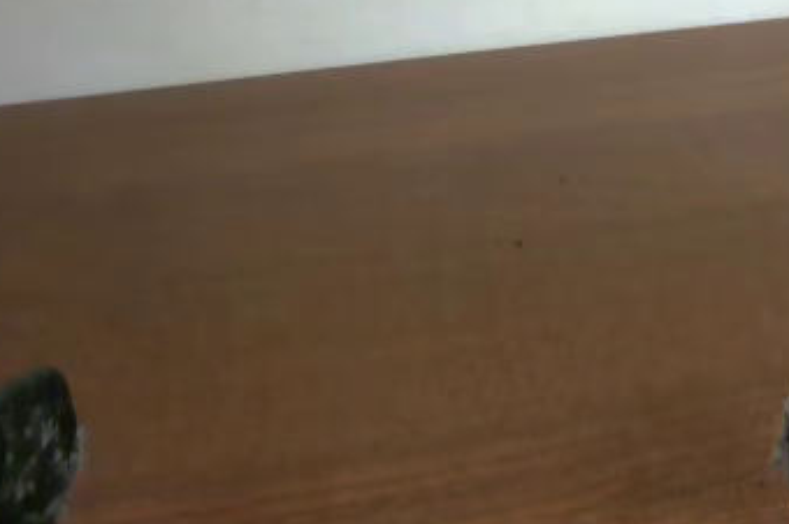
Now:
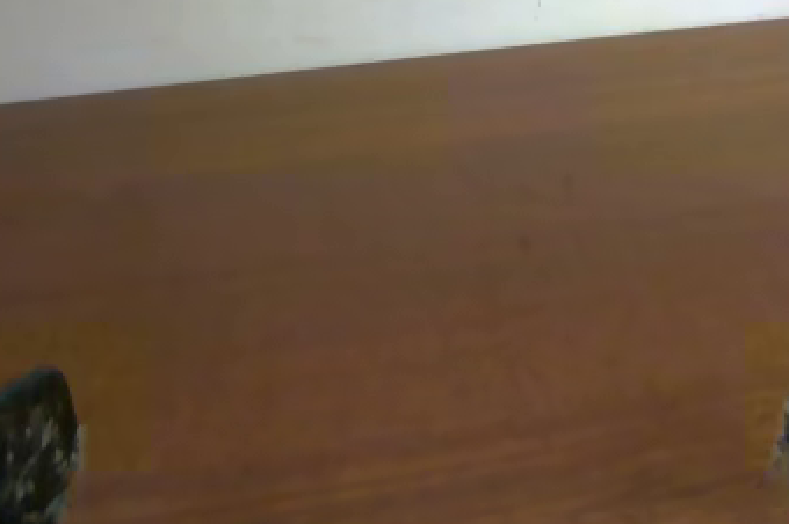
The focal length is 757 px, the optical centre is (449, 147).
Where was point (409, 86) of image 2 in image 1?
[405, 88]
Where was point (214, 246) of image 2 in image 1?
[210, 248]
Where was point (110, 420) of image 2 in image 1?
[106, 423]
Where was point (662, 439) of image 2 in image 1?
[657, 439]
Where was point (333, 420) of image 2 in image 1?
[329, 422]
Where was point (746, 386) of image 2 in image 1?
[740, 385]
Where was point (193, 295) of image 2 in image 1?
[189, 297]
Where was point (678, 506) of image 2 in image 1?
[673, 506]
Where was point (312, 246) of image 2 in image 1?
[308, 248]
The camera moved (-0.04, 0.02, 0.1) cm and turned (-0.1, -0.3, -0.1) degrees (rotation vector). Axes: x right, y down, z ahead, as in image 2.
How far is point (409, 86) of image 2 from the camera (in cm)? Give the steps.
In image 1: (405, 88)
Lens distortion: small
With the camera's turn undone = (405, 88) rotated by (0.1, 0.3, 0.1) degrees = (409, 87)
Parallax in y = 87 − 86 = 1 px, too small to triangulate
Depth by eye ≈ 58.1 cm
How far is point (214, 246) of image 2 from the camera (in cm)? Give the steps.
In image 1: (210, 248)
Lens distortion: small
With the camera's turn undone = (210, 248) rotated by (0.1, 0.3, 0.1) degrees = (214, 246)
Parallax in x = 214 − 214 = 0 px, too small to triangulate
Depth by eye ≈ 41.9 cm
